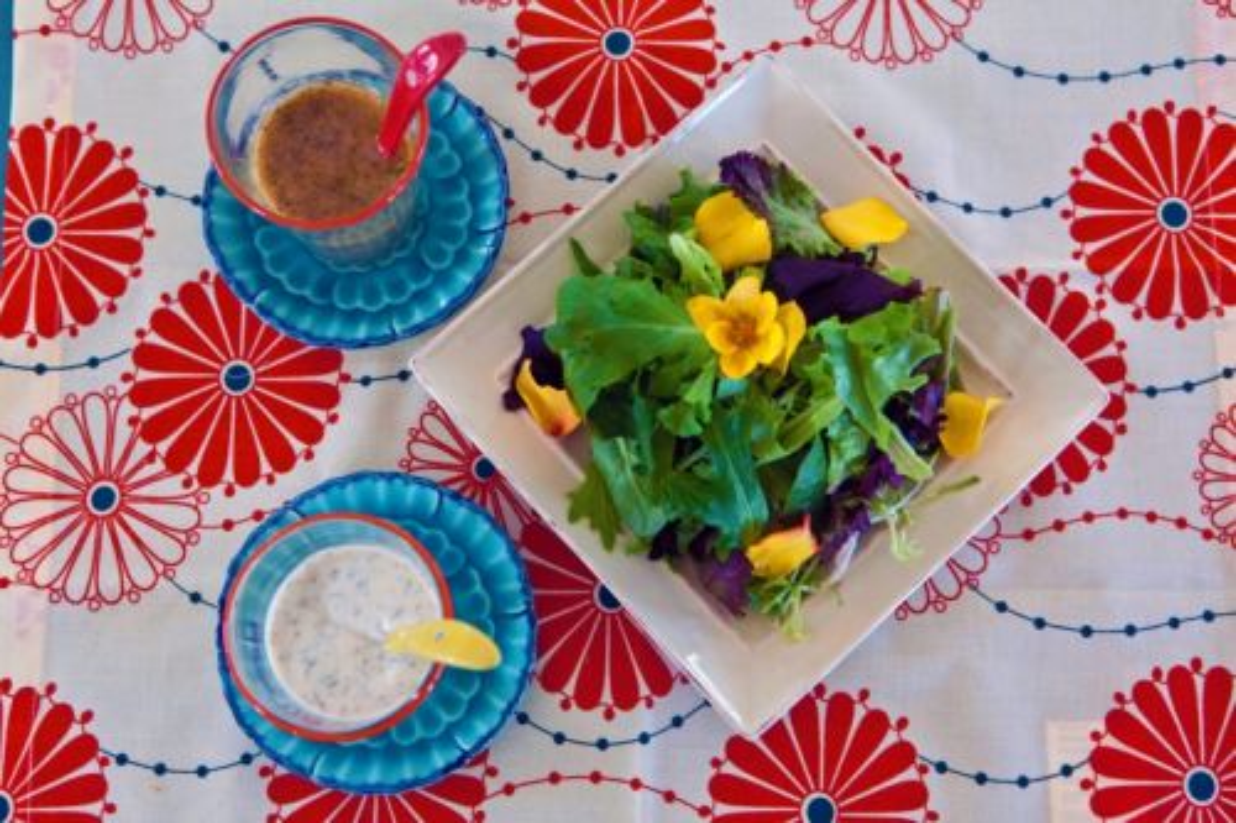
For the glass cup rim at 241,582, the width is 9.1 centimetres.
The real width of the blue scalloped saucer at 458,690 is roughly 13.0 centimetres.
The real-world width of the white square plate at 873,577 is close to 23.4 centimetres.
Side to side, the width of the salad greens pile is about 16.9 centimetres.
